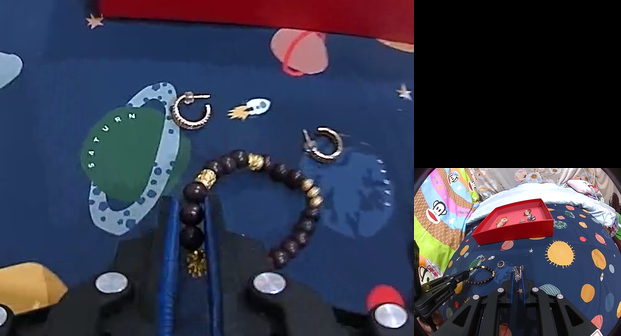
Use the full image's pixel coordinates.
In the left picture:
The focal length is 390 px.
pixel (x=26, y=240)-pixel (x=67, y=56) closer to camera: Pixel (x=26, y=240).
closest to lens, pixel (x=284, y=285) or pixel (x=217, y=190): Pixel (x=284, y=285).
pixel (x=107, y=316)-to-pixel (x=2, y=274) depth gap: 0.054 m.
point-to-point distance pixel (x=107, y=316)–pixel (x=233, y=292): 0.027 m.
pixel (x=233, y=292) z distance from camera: 0.082 m.
